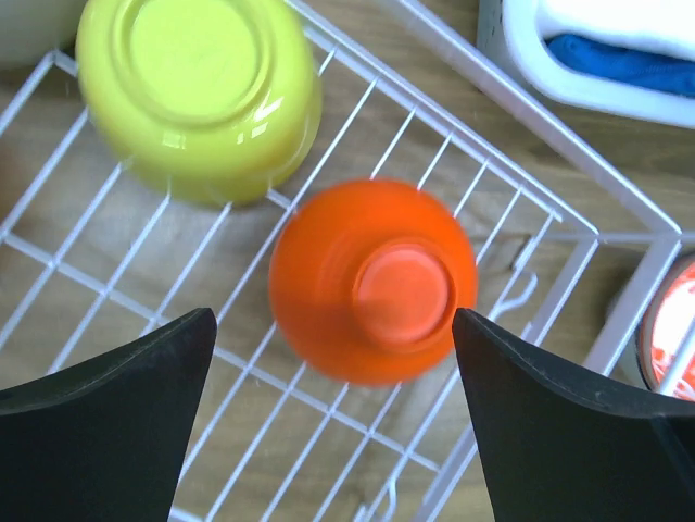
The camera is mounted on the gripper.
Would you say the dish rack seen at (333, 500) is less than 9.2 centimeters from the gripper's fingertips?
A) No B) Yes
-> A
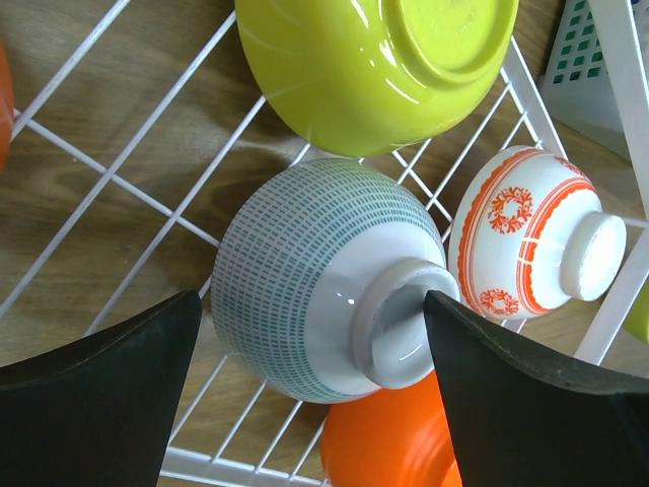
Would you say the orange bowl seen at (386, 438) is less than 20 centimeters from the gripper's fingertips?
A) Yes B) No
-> A
